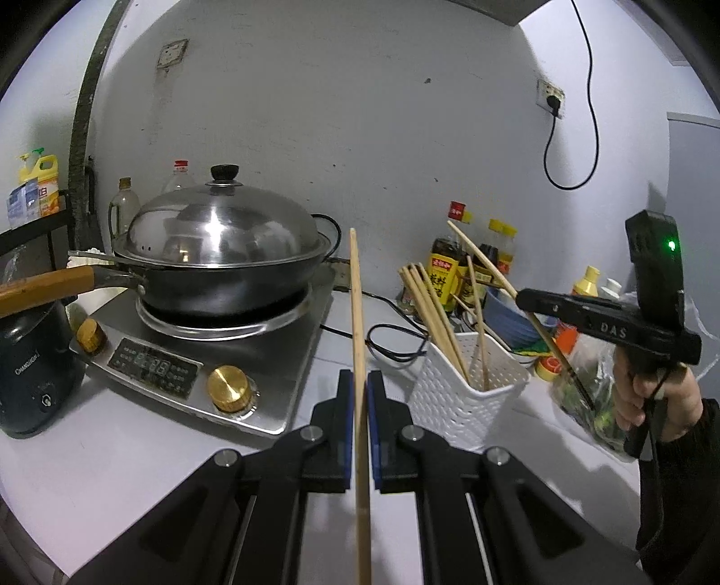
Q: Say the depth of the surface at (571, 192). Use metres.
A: Its depth is about 0.534 m.
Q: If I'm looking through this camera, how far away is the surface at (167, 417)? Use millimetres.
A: The surface at (167, 417) sits about 257 mm away.
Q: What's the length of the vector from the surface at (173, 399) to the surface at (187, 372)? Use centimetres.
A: ~3.4 cm
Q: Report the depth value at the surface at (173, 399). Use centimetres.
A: Looks like 21.6 cm.
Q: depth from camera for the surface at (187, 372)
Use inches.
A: Roughly 9.5 in.
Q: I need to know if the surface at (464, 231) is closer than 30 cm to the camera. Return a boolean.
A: False
